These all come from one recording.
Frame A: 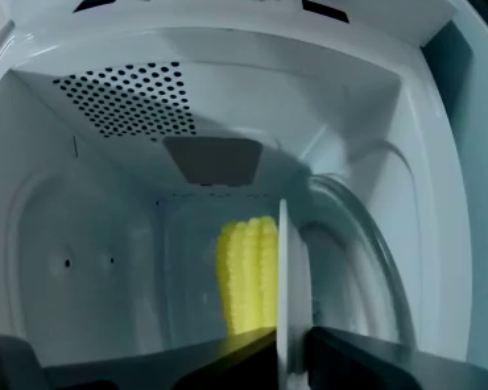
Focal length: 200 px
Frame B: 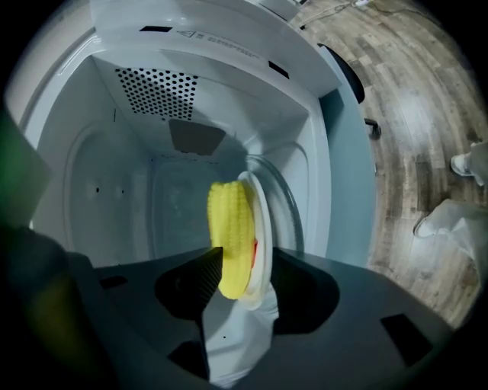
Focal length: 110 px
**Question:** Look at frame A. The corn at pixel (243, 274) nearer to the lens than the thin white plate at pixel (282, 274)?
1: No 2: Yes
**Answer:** 1: No

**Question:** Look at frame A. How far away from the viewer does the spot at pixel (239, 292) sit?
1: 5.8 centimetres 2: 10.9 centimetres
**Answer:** 2: 10.9 centimetres

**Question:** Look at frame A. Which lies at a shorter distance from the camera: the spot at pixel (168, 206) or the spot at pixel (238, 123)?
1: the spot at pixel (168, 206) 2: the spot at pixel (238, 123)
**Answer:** 2: the spot at pixel (238, 123)

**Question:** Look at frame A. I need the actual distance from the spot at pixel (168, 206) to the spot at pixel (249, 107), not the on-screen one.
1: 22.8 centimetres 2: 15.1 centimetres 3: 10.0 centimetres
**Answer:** 1: 22.8 centimetres

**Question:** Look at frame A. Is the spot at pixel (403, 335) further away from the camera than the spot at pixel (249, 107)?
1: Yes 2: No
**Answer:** 2: No

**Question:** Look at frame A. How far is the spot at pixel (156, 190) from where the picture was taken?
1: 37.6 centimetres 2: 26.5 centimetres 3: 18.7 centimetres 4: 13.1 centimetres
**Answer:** 2: 26.5 centimetres

